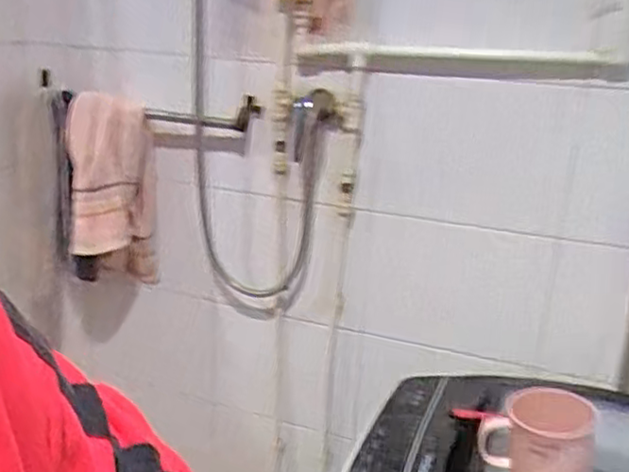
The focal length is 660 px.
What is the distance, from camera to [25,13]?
3.890 feet

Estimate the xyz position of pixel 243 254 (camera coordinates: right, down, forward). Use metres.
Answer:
(-0.135, 0.035, 1.248)

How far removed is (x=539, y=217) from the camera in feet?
4.631

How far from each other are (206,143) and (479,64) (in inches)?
18.62

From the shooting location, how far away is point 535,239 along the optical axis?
3.473 feet

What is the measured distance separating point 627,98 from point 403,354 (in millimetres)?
590

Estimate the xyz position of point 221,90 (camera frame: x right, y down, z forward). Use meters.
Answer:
(-0.160, -0.251, 1.133)

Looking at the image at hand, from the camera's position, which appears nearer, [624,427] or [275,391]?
[624,427]

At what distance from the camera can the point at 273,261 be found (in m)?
1.240

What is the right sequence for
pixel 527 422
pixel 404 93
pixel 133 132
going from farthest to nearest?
pixel 133 132 > pixel 404 93 > pixel 527 422

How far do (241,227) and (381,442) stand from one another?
52.9cm

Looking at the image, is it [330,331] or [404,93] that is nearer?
[404,93]

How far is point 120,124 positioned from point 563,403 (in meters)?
0.869

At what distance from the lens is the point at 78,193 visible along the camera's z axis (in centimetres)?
122.3

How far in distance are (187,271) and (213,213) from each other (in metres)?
0.146

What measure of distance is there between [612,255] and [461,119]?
326mm

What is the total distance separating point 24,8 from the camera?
1.184m

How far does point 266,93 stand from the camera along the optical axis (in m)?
1.063

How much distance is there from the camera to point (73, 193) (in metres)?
1.222

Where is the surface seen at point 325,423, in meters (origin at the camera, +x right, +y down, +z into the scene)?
(0.022, 0.381, 1.338)

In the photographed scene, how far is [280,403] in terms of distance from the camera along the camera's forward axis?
1357 millimetres

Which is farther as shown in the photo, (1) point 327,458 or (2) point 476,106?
(1) point 327,458

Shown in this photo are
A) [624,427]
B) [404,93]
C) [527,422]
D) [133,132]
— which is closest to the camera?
[527,422]
